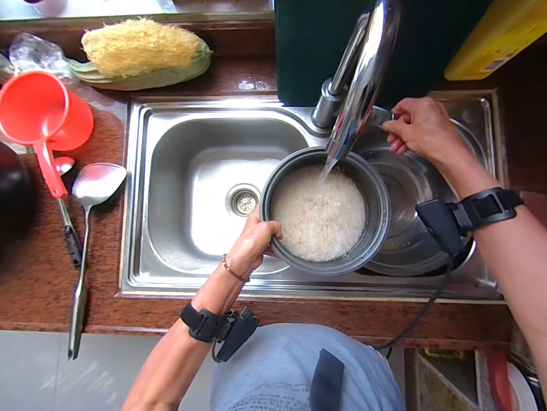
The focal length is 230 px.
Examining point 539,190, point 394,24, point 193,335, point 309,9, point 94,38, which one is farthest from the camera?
point 539,190

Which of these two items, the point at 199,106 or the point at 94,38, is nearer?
the point at 94,38

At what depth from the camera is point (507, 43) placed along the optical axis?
1.210ft

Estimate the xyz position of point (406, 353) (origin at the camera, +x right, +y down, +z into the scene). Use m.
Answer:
(0.667, 0.742, 1.150)

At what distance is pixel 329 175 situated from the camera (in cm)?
44.5

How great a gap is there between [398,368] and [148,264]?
132.4 centimetres

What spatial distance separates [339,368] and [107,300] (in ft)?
1.50

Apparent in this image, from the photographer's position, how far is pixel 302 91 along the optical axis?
43.9 centimetres

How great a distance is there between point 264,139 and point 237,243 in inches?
15.24

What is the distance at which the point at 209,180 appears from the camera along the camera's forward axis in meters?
0.71

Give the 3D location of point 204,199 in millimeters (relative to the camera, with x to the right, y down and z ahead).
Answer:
(-209, -19, 697)

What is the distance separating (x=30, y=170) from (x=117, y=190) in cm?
18.4

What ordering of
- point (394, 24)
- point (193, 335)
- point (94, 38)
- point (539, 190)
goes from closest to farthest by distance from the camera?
point (394, 24) → point (193, 335) → point (94, 38) → point (539, 190)

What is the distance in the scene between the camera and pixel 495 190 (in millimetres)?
252

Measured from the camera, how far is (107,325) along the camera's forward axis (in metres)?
0.47

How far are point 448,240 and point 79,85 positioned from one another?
0.77m

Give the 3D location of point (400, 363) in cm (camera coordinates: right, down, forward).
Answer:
(64.5, 80.1, 117.0)

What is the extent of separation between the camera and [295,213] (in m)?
0.44

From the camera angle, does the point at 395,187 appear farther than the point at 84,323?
Yes

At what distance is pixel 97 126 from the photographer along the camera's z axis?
1.662 ft

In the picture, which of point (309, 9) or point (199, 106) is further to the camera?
point (199, 106)

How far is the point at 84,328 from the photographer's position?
46.0 cm

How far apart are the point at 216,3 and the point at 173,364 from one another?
22.69 inches
